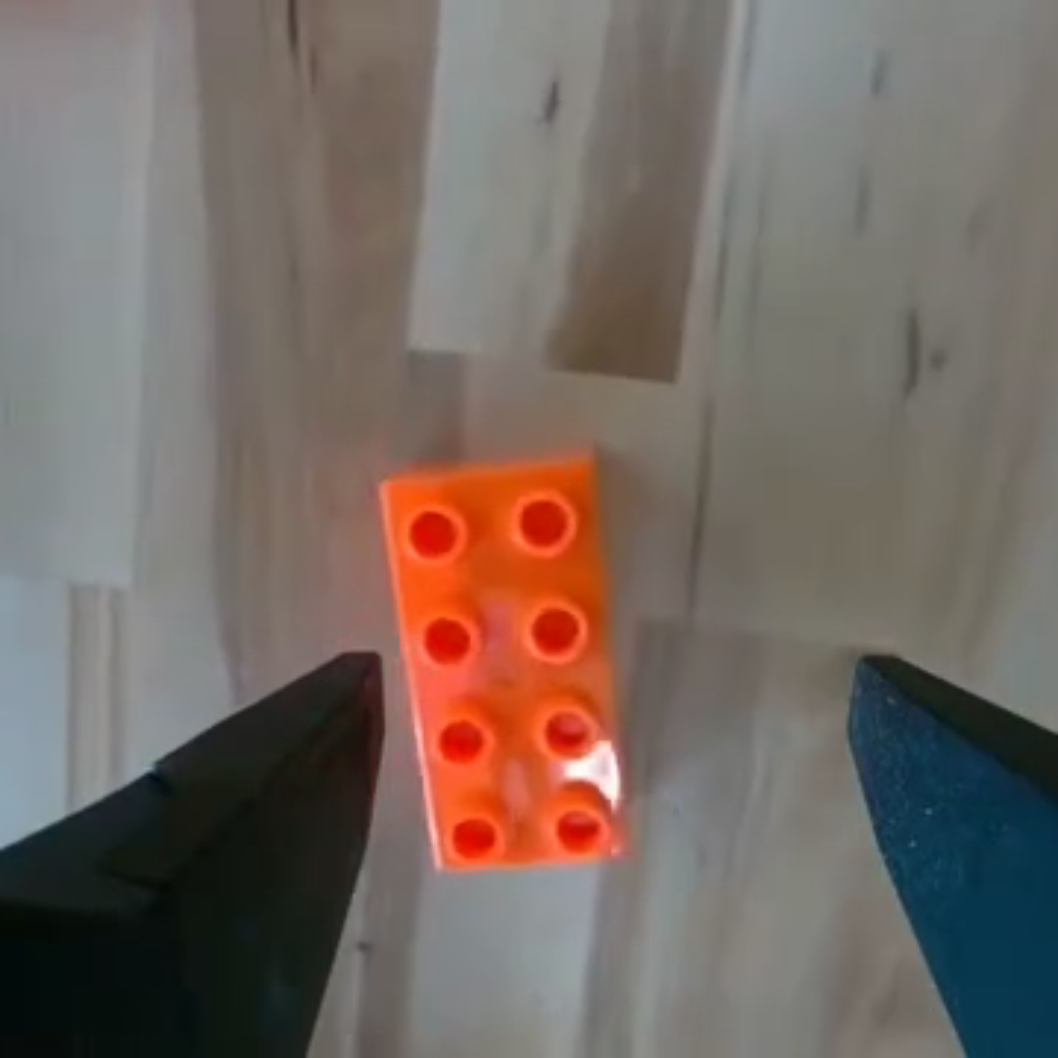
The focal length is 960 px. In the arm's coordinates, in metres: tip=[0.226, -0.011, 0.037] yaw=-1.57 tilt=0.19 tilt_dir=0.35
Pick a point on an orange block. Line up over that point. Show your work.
Orange block: pixel (492, 527)
Where the gripper would land: (628, 596)
Gap right in the picture ≈ -0.021 m
Gap up in the picture ≈ 0.016 m
Picture right, in the arm's axes = (cos(yaw), sin(yaw)) = (cos(-1.57), sin(-1.57)) = (0.001, -1.000)
Picture up, in the arm's axes = (-sin(yaw), cos(yaw)) = (1.000, 0.001)
Move = gap right × picture right + gap up × picture up = -0.021 × (0.001, -1.000) + 0.016 × (1.000, 0.001) = (0.016, 0.021) m
Goal = tip + move = (0.226, -0.011) + (0.016, 0.021) = (0.242, 0.010) m
Distance to move = √(0.016² + 0.021²) = 0.026 m
Already lined up (within 0.02 m)? 0.026 ≥ 0.02, so no
